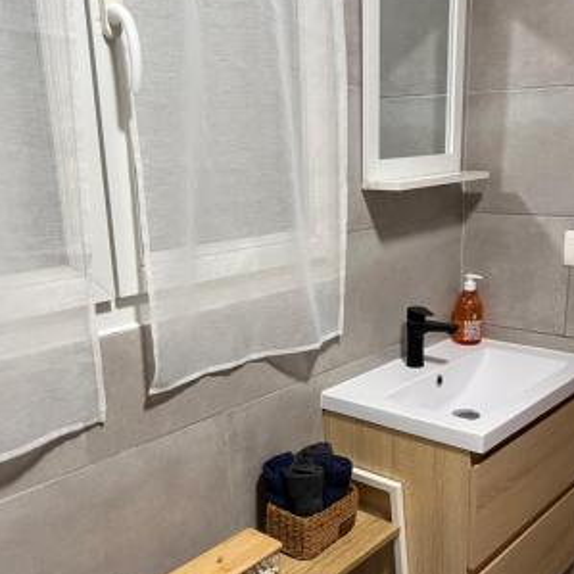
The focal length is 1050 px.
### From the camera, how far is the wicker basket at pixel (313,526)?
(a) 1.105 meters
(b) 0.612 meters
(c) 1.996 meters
c

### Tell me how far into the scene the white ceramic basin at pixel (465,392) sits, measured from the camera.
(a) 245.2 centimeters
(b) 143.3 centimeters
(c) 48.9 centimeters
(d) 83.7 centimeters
a

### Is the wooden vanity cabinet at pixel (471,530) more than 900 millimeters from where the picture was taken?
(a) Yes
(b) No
a

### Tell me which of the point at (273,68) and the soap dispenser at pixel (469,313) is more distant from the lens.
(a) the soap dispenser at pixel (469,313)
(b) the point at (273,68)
a

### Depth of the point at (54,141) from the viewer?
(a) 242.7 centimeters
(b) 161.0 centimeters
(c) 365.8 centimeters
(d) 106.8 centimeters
b

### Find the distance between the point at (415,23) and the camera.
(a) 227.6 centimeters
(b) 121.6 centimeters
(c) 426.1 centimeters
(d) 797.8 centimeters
a

